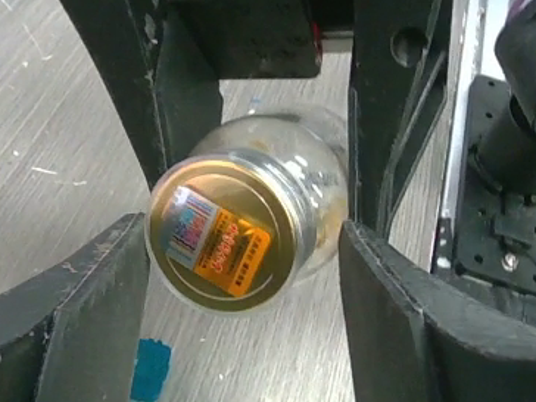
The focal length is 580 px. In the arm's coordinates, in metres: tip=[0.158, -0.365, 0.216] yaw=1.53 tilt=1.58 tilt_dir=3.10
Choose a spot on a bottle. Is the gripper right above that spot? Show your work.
Bottle: at (246, 217)
Where the gripper would land: (243, 229)
Error right in the picture ≈ -0.001 m
Error up in the picture ≈ -0.008 m, after correcting for the viewing angle (in raw pixels, the point is above the landing spot)
Picture right, in the arm's axes = (cos(yaw), sin(yaw)) = (cos(1.53), sin(1.53)) = (0.041, 0.999)
Picture up, in the arm's axes = (-sin(yaw), cos(yaw)) = (-0.999, 0.041)
Move = error right · picture right + error up · picture up = -0.001 · (0.041, 0.999) + (-0.008) · (-0.999, 0.041) = (0.008, -0.001) m
Target = tip + move = (0.158, -0.365) + (0.008, -0.001) = (0.166, -0.366) m
Distance to move = √(0.008² + (-0.001)²) = 0.008 m
Lined up (within 0.02 m)? 0.008 < 0.02, so yes
